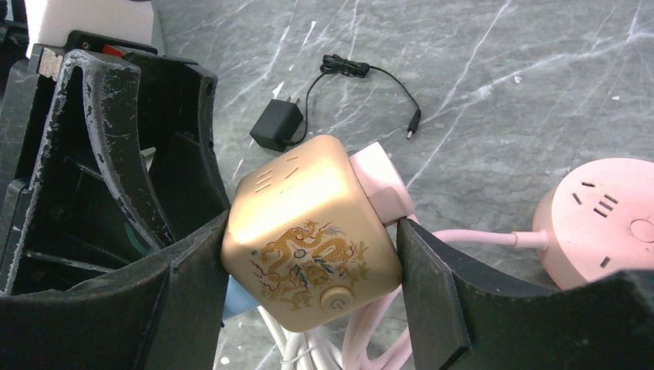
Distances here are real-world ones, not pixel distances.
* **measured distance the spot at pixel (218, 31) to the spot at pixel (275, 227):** 51.0 cm.
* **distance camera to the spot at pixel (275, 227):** 11.4 cm.
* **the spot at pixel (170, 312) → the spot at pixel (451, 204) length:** 23.6 cm.
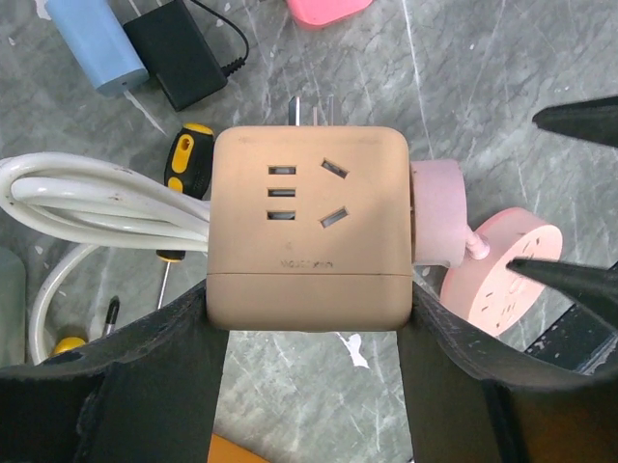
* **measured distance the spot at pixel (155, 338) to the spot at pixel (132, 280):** 19.9 cm.
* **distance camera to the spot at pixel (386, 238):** 11.0 cm.
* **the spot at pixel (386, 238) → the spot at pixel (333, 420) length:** 26.7 cm.
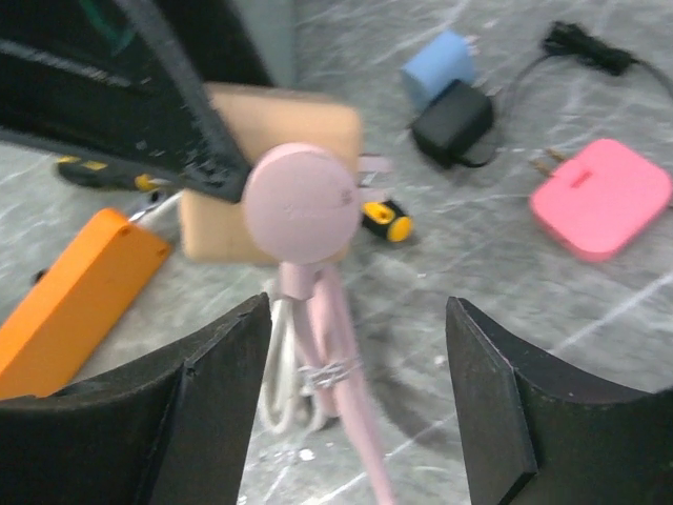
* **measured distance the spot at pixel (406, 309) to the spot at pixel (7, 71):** 21.6 cm.
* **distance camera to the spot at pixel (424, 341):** 26.6 cm.
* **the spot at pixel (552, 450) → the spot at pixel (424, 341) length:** 20.6 cm.
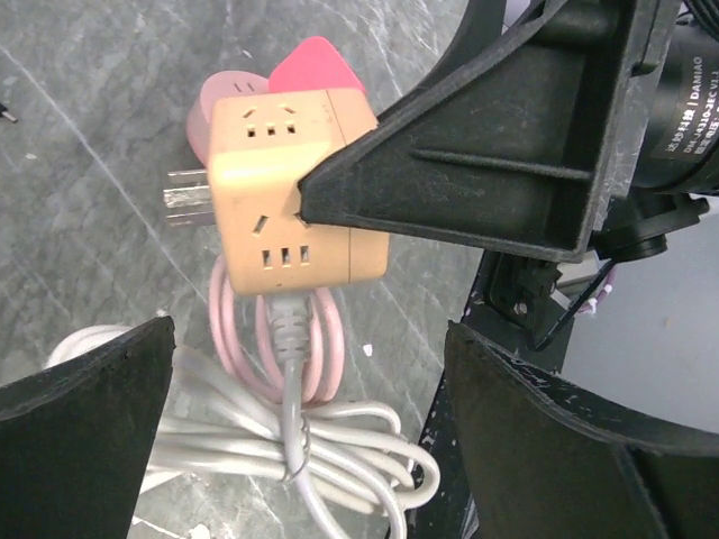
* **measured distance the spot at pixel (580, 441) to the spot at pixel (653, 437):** 0.9 cm.
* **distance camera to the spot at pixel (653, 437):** 6.8 cm.
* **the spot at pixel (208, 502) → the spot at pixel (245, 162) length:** 25.3 cm.
